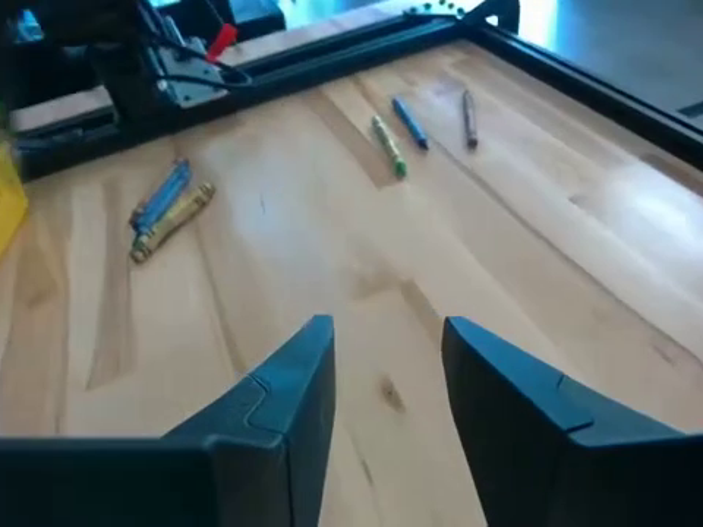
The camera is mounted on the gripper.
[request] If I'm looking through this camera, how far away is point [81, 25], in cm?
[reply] 40.0 cm.
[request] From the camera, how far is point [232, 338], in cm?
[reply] 29.4 cm.
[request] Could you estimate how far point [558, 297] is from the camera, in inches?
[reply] 11.0 in.
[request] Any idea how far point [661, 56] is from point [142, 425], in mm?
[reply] 2513 mm.
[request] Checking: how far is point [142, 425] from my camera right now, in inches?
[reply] 10.3 in.
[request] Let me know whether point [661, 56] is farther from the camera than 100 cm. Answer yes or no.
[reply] Yes.
